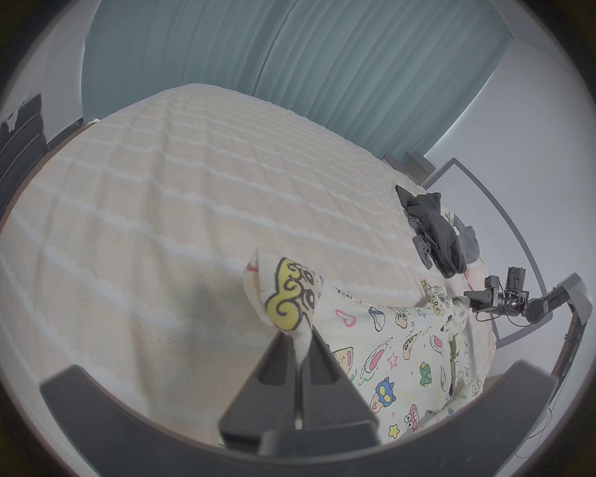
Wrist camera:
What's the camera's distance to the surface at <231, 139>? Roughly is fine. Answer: 0.33 metres
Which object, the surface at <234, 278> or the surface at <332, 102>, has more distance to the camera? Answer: the surface at <332, 102>
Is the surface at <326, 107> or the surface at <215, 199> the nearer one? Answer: the surface at <215, 199>
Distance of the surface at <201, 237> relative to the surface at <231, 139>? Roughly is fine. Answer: 0.29 metres
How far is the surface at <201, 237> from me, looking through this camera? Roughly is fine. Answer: 0.17 metres
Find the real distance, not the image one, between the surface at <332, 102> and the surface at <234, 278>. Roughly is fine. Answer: 1.34 metres
